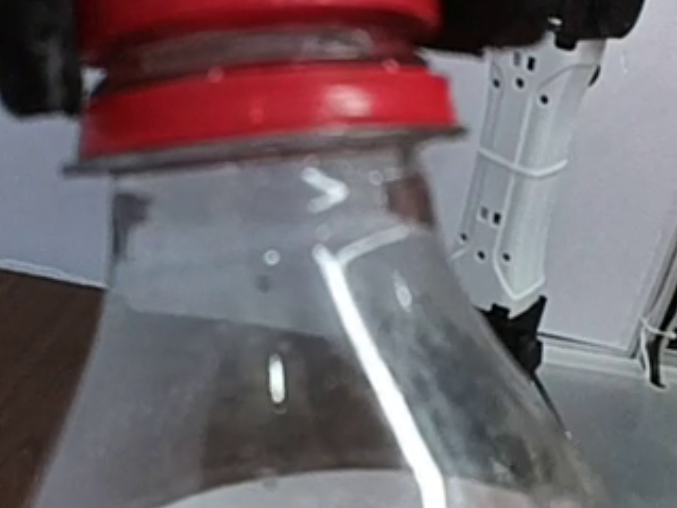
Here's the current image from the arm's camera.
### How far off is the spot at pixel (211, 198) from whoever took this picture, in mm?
approximately 50 millimeters

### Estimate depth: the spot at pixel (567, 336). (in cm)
approximately 77.5 centimeters

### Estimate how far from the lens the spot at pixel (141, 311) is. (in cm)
approximately 5.7 centimeters

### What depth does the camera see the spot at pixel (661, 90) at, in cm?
approximately 65.8 centimeters

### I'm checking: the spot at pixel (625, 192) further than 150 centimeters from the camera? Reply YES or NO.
NO

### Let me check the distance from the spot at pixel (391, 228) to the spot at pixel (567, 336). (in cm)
approximately 77.1 centimeters

